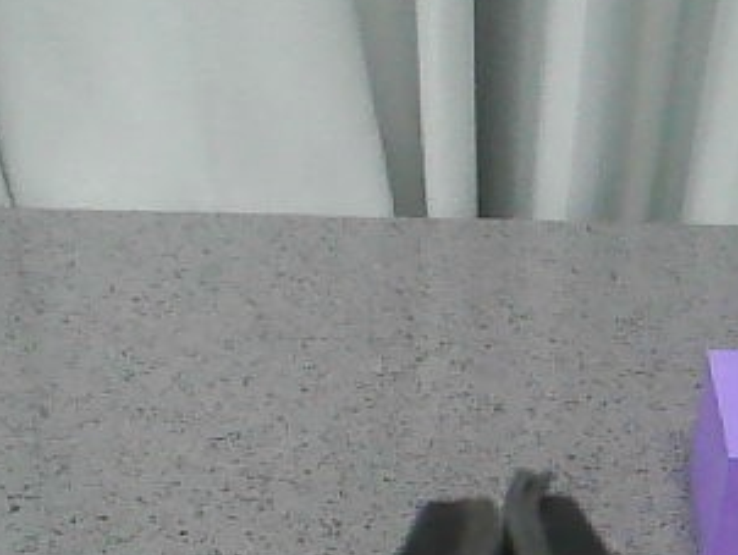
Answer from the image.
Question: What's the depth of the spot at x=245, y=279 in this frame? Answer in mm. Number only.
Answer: 581

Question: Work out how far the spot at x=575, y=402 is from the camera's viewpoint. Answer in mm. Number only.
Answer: 496

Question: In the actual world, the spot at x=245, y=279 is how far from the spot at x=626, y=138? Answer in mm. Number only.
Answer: 224

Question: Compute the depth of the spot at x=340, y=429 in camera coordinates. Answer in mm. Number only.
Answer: 486

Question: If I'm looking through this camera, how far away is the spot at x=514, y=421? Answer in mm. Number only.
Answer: 487

